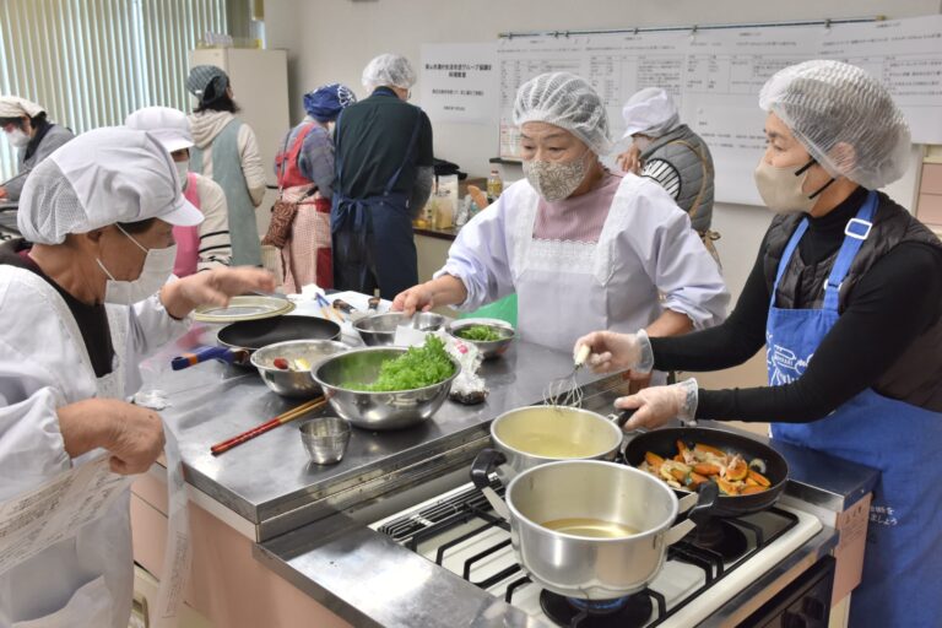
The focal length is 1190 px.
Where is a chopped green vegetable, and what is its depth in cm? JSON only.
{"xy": [412, 369], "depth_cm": 213.9}
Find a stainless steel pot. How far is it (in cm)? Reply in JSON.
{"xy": [596, 526], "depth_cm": 183.1}
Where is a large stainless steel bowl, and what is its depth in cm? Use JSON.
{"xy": [377, 401], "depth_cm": 205.7}
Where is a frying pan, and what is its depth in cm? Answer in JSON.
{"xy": [258, 339], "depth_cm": 257.5}
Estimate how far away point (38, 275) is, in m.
1.910
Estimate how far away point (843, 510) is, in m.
1.975
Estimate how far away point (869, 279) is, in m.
1.989
